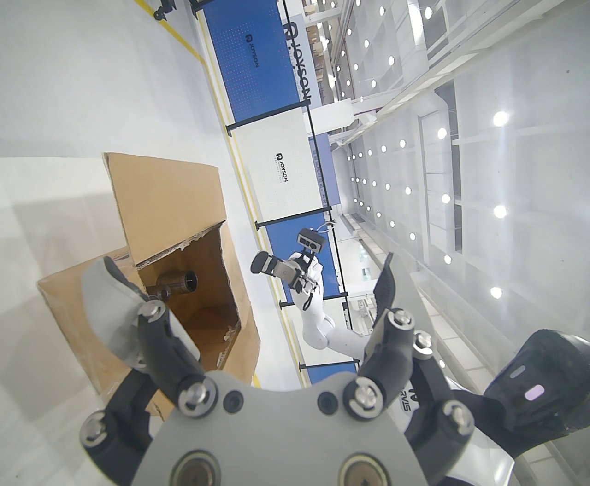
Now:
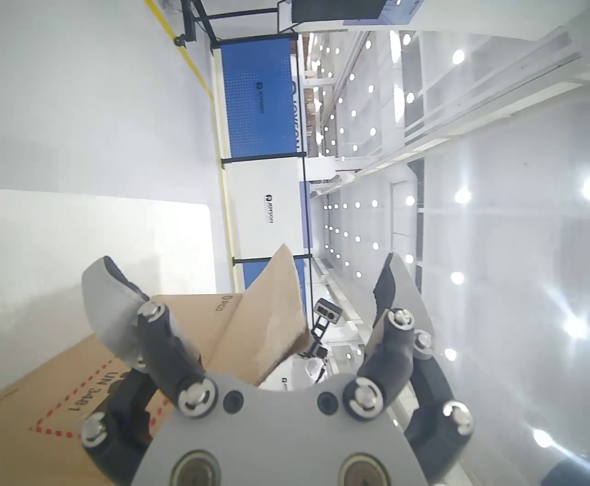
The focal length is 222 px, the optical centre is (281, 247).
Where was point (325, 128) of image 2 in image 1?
[337, 67]
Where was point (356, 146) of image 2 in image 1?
[374, 81]
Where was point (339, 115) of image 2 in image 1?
[351, 49]
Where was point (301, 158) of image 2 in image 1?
[306, 108]
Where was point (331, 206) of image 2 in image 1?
[355, 156]
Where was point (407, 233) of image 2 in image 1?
[441, 170]
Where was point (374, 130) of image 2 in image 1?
[392, 58]
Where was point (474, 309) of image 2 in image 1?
[519, 243]
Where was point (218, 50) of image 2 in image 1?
[201, 12]
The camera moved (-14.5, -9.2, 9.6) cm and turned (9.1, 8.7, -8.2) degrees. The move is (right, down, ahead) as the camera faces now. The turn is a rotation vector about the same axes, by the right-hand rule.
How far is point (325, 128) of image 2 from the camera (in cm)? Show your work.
Same point in image 1: (337, 67)
Lens distortion: too large to triangulate
Depth ≈ 634.1 cm
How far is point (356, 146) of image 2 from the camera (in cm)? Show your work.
Same point in image 1: (374, 81)
Lens distortion: too large to triangulate
Depth ≈ 637.8 cm
